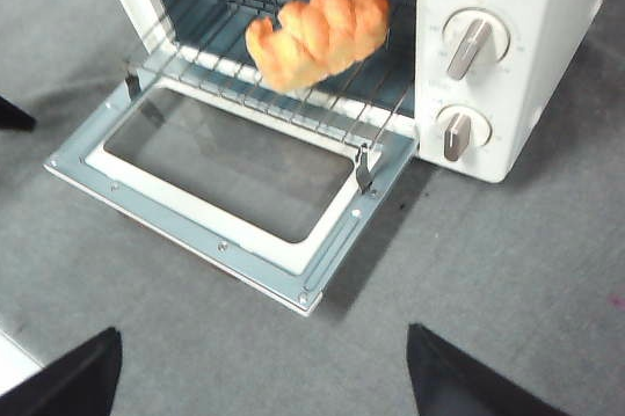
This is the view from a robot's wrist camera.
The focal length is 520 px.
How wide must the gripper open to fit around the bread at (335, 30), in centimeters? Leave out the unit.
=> 5.4
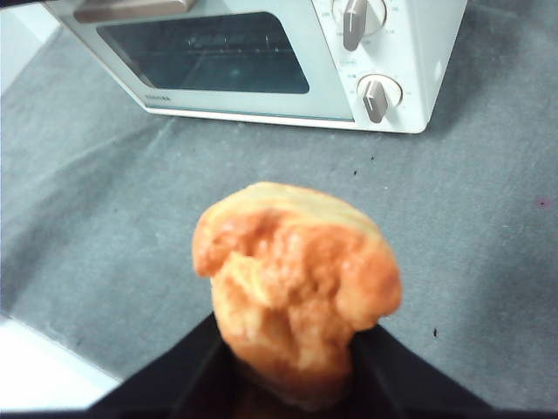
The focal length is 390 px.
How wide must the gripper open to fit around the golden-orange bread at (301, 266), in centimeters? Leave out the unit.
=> 4.2
